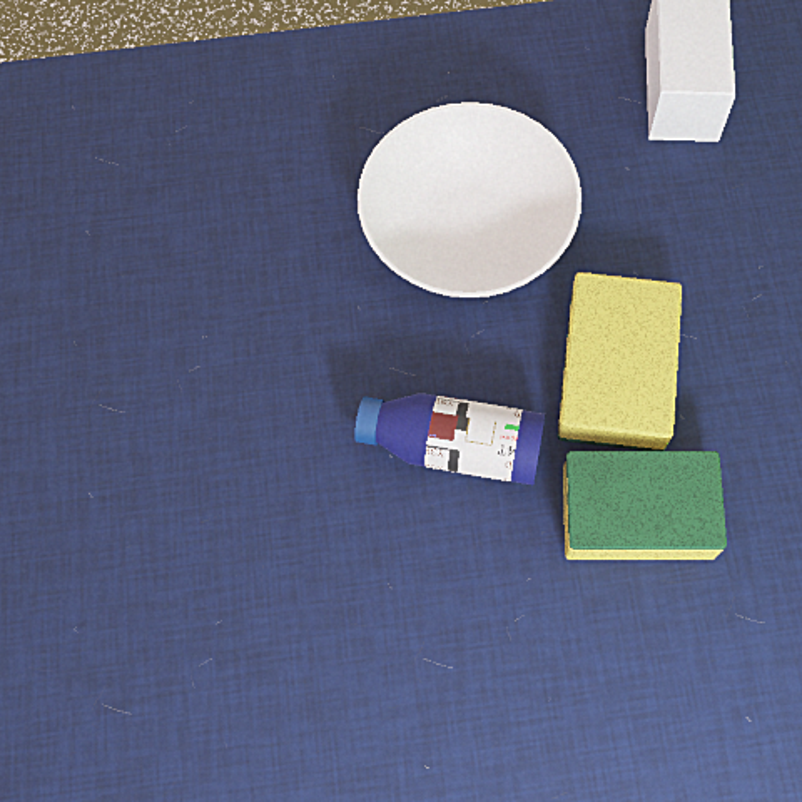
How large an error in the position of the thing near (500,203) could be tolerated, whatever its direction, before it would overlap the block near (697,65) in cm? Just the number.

7.6

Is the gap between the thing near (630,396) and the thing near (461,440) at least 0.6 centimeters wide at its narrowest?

yep

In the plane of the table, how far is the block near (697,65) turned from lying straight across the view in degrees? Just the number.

87

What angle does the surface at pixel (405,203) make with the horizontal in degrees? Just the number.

36

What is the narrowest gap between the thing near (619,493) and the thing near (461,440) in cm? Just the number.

1.8

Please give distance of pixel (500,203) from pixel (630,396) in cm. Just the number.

18.5

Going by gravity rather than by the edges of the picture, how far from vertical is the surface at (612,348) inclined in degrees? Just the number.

90

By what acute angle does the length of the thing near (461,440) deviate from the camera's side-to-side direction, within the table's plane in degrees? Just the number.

12

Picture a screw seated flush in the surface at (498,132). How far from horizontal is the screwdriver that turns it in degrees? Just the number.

34

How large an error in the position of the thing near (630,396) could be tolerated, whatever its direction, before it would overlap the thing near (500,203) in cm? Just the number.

1.7

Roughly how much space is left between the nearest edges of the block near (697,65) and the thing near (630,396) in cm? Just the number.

13.4

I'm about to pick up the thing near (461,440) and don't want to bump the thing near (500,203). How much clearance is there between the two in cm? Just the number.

6.8

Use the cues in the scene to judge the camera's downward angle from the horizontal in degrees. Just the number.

69

